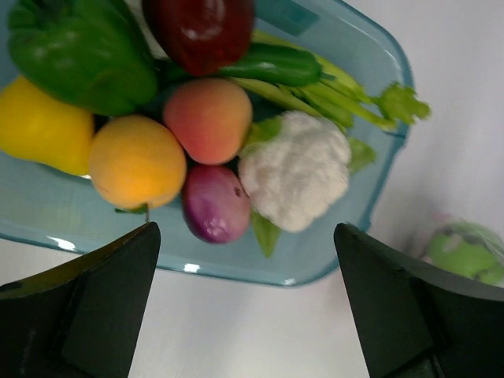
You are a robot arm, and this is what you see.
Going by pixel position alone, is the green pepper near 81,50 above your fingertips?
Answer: Yes.
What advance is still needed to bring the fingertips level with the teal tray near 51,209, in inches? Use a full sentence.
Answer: Depth-wise, along the approach, the teal tray near 51,209 lies in front of the fingers by 3.7 in.
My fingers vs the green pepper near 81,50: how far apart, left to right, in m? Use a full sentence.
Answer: To be in line with the green pepper near 81,50, the fingertips should slide 0.102 m to the left.
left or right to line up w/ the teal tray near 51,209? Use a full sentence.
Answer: To bring the tool in line with the teal tray near 51,209, nudge it left.
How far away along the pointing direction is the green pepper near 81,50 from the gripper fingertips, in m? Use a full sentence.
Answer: In the gripper's forward direction, the gap from the tips to the green pepper near 81,50 measures 0.099 m.
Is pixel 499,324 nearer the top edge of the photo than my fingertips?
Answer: No.
